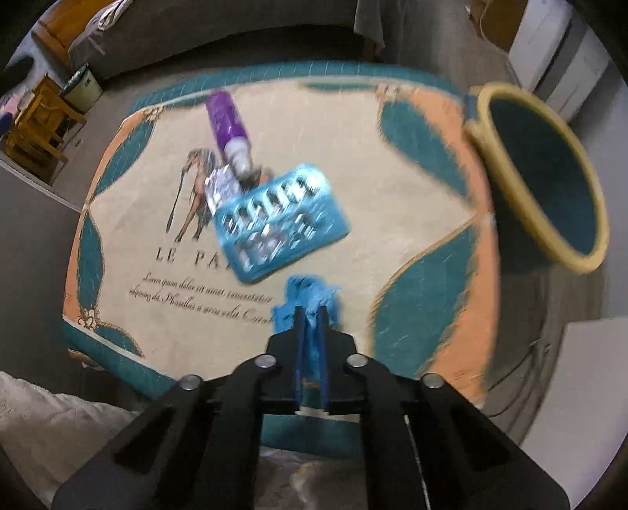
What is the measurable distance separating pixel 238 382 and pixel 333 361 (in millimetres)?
34

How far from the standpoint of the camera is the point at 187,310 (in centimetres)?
18.5

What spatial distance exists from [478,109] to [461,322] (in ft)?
0.698

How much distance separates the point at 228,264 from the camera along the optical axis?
0.632 feet

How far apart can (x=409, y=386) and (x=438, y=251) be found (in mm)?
126

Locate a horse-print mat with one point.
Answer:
[393,204]

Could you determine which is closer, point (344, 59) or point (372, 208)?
point (372, 208)

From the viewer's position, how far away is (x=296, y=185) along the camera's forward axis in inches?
7.45

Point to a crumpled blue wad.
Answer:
[310,292]

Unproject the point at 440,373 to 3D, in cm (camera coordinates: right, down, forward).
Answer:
(9.6, 8.6, 14.3)

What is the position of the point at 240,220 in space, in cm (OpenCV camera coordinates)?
(-5.5, -2.9, 18.4)

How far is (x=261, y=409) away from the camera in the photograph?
6.2 cm

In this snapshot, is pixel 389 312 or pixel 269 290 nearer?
pixel 389 312

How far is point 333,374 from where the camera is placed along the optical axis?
74mm

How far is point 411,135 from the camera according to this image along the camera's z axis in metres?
0.198

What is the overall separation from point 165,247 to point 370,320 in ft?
0.640

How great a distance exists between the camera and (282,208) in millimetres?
185

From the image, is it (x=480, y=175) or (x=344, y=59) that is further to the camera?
(x=344, y=59)

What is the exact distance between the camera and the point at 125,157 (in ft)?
0.806
